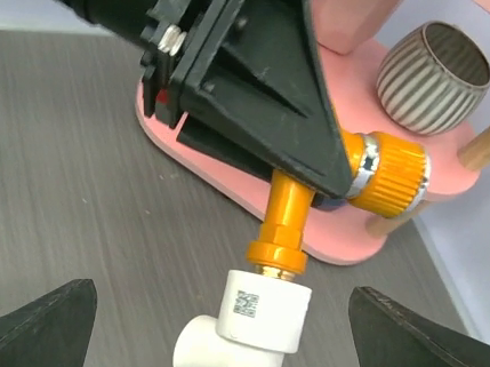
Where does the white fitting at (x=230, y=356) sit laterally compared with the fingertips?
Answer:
The left/right gap between the gripper fingers and the white fitting at (x=230, y=356) measures 4 mm right.
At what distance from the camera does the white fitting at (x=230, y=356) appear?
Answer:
The camera is separated from the white fitting at (x=230, y=356) by 175 mm.
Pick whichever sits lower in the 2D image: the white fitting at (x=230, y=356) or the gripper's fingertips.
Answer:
The white fitting at (x=230, y=356) is lower in the 2D image.
